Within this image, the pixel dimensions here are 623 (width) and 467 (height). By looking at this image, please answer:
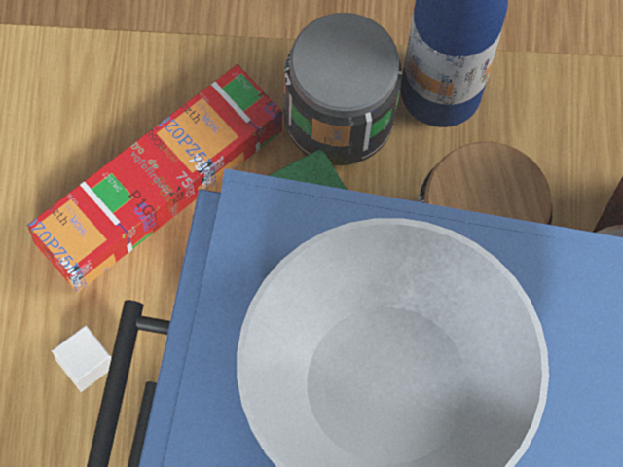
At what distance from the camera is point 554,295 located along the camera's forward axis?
31.50 inches

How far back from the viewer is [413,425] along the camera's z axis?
772 millimetres

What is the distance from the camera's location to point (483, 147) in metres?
1.09

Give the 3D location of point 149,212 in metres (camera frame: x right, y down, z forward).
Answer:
(-0.111, -0.014, 1.133)

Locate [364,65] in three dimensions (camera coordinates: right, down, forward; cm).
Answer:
(3.6, -11.2, 111.1)

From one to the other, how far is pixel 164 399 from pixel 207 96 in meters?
0.42

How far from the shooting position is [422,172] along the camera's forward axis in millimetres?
1189

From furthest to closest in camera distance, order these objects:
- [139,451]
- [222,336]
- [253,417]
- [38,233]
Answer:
1. [38,233]
2. [139,451]
3. [222,336]
4. [253,417]

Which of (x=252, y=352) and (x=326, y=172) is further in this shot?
(x=326, y=172)

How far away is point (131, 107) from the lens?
120.0 centimetres

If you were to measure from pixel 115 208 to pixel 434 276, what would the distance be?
40.2 cm

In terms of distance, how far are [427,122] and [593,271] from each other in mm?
408

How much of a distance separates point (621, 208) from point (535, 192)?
0.202 ft

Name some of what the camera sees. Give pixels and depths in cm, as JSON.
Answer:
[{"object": "box", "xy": [156, 177], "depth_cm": 114.2}, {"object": "jar", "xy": [342, 88], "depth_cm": 110.5}]

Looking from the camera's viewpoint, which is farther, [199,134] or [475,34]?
[199,134]

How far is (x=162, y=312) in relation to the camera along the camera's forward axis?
114.8 centimetres

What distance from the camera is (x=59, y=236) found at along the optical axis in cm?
112.6

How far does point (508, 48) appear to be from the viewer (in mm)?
2026
